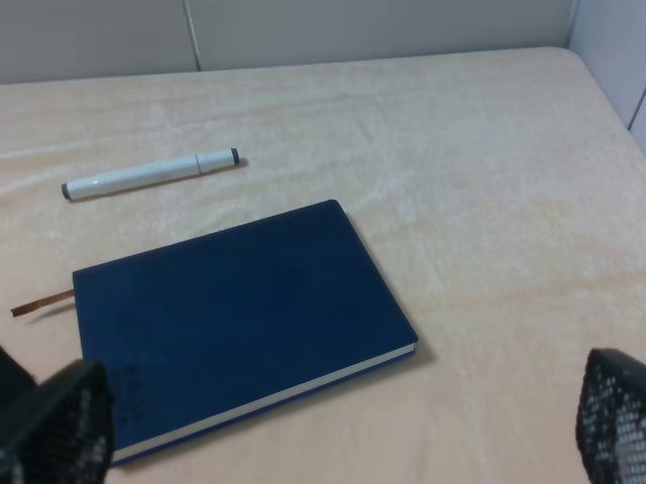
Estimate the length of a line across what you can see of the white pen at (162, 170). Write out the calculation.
Physical size ≈ 14.7 cm
Edges: (63, 192), (238, 155)
Size in the image = √((238 - 63)² + (192 - 155)²) = 179 px
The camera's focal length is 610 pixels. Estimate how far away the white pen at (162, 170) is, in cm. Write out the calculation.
Depth = focal length · physical size / size in the image = 610 · 14.7 / 179 = 50.1 cm
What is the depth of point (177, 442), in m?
0.376
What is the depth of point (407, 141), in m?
0.567
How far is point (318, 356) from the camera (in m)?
0.398
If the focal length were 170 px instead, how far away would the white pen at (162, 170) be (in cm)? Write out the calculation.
Depth = focal length · physical size / size in the image = 170 · 14.7 / 179 = 14.0 cm
